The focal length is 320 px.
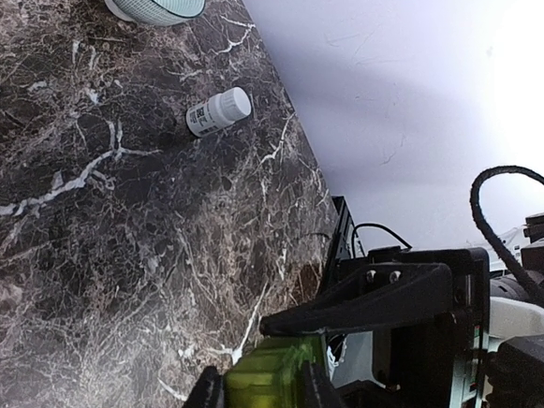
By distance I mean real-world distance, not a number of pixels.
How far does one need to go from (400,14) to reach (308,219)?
408mm

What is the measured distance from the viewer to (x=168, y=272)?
0.798 feet

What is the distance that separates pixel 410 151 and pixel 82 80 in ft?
2.007

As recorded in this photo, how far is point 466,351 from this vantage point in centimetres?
11.4

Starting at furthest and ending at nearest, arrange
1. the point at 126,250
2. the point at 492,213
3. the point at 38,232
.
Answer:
1. the point at 492,213
2. the point at 126,250
3. the point at 38,232

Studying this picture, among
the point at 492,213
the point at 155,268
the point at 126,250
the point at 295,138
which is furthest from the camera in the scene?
the point at 492,213

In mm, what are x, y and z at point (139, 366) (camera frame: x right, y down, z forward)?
(-93, 116, 196)

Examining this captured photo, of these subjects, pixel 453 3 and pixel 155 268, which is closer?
pixel 155 268

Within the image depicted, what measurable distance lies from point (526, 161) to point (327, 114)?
1.549 ft

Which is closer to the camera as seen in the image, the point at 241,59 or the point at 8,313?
the point at 8,313

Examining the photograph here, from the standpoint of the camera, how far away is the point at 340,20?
517 millimetres

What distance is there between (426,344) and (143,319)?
18.6 cm

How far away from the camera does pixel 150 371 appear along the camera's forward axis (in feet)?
0.664

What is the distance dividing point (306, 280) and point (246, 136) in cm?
22.4

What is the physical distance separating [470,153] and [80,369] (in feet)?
2.388

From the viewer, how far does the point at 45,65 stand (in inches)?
6.73

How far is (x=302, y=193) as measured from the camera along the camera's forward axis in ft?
1.699

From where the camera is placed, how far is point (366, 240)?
2.591ft

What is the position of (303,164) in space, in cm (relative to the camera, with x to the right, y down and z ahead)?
(5.5, -6.8, 55.1)

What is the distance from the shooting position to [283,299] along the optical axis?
1.292 feet

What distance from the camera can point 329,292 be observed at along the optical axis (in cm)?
15.0

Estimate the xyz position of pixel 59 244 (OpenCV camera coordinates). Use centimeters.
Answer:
(-13.0, 2.5, 16.7)

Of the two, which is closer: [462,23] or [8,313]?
[8,313]
